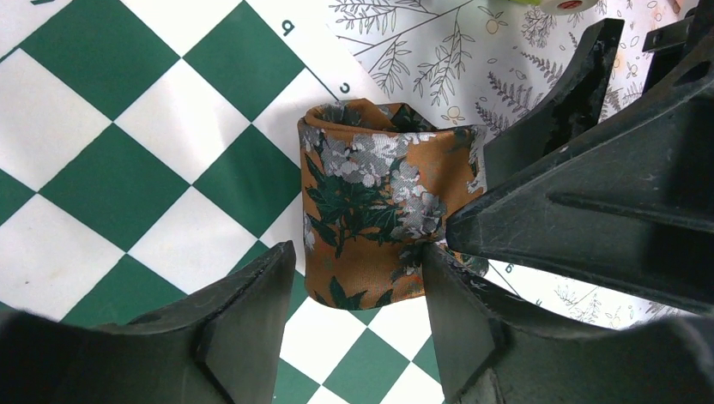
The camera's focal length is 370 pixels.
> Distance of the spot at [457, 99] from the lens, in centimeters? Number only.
20.5
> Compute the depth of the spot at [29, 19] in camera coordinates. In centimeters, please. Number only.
13.2
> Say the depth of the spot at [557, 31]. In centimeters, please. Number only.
23.0
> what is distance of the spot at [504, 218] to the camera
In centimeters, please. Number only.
11.8
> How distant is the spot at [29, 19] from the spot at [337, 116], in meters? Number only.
0.115
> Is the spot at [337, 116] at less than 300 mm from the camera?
yes
